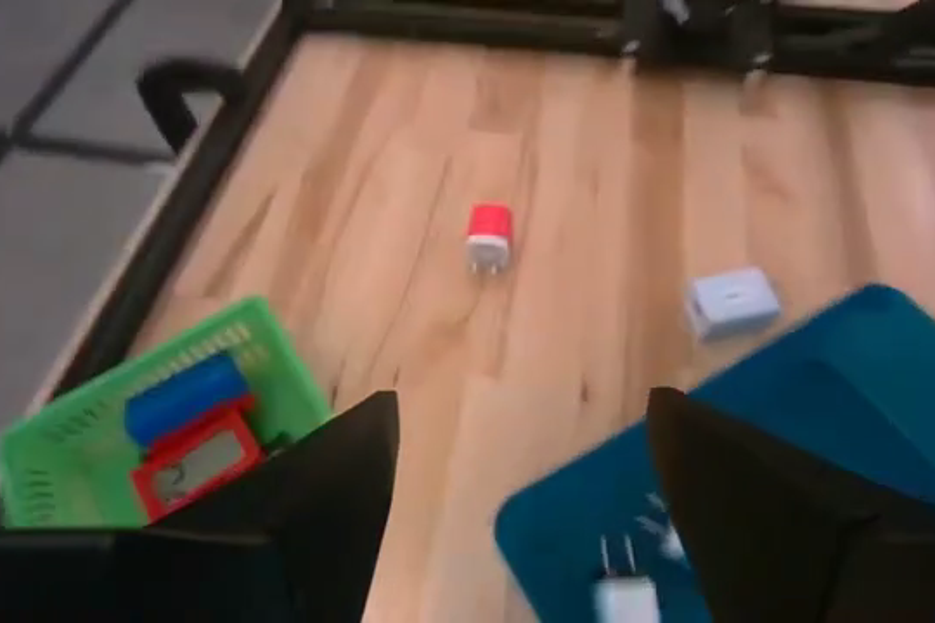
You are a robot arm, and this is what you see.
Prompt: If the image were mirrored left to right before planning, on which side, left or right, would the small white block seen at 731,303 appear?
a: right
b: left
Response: b

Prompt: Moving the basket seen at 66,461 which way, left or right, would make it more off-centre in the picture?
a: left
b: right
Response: a

